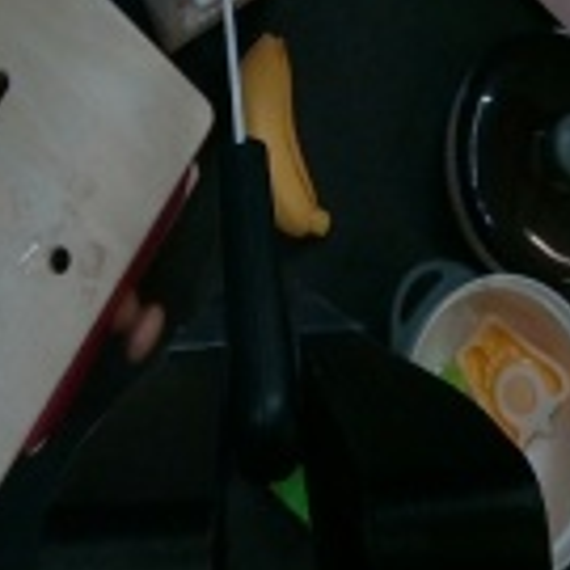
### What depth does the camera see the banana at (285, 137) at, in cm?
36.0 centimetres

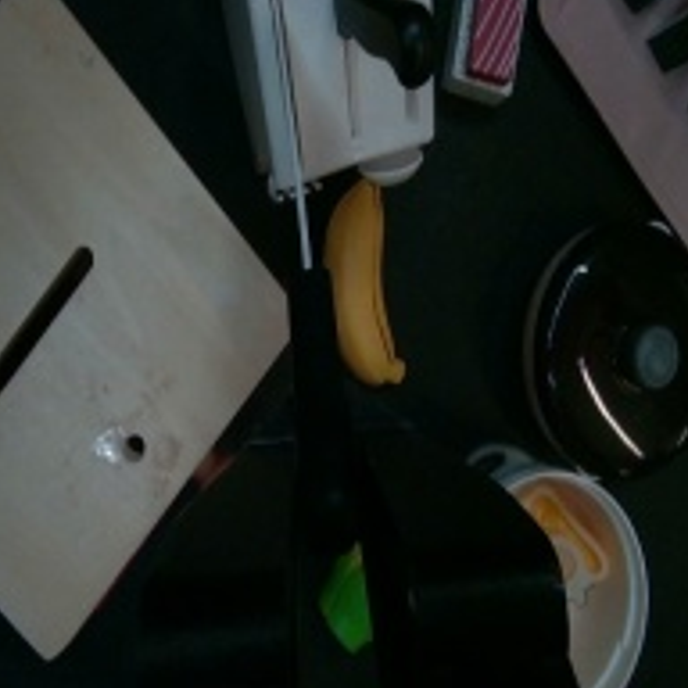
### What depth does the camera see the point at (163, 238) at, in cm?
21.8 centimetres

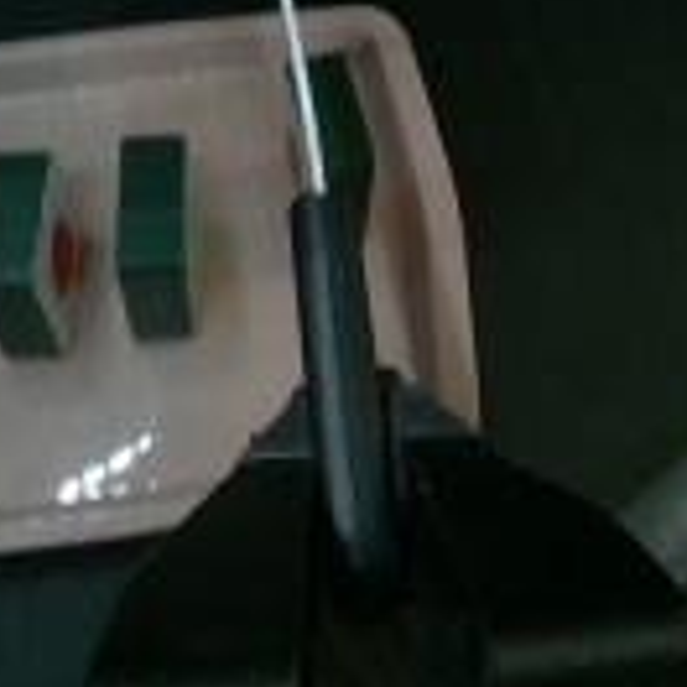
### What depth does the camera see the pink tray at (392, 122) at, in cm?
30.3 centimetres

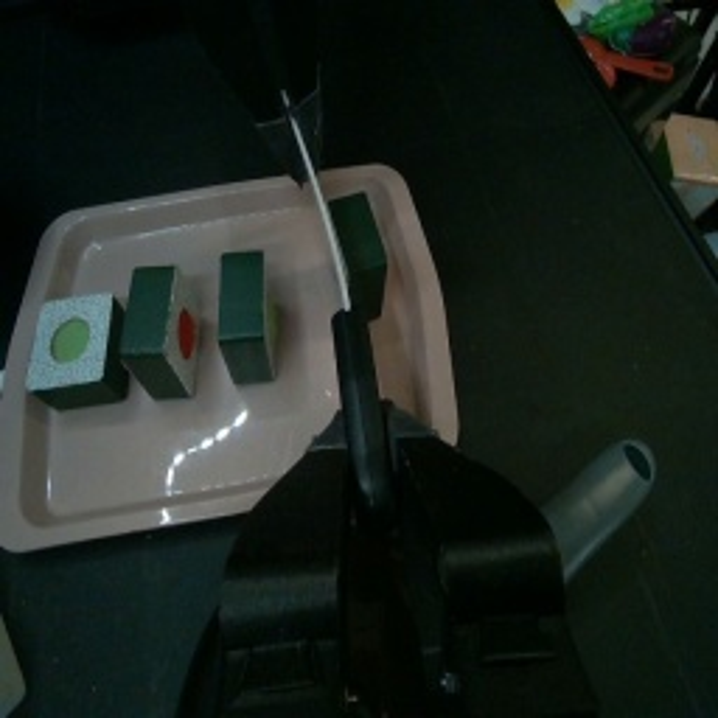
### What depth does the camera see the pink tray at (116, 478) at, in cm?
21.3 centimetres

